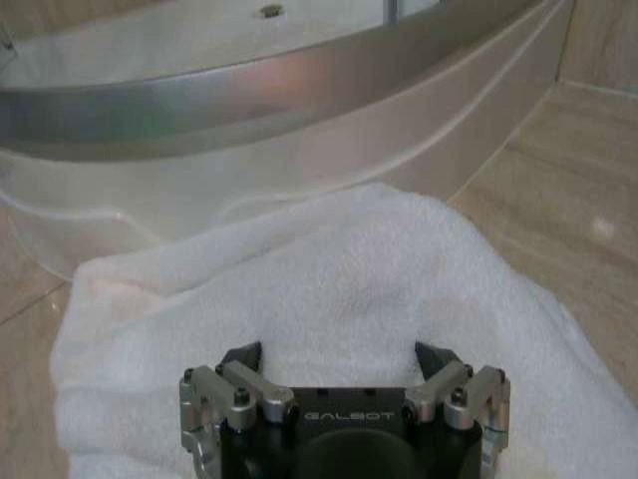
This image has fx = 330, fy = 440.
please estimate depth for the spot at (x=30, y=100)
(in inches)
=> 14.4 in
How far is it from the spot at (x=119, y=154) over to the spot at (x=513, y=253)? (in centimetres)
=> 47.7 cm
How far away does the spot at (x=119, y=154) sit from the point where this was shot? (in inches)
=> 14.5 in
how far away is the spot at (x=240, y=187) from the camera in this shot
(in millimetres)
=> 377 mm
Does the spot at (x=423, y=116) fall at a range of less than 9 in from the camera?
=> Nope
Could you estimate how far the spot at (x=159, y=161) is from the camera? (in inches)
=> 14.4 in
